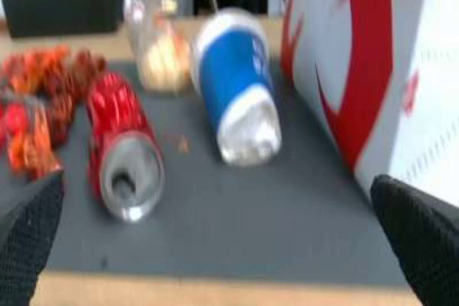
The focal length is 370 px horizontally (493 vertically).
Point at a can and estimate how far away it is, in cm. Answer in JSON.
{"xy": [126, 158], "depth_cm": 29.9}
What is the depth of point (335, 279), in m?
0.248
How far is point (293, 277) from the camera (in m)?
0.250
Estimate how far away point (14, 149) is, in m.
0.354
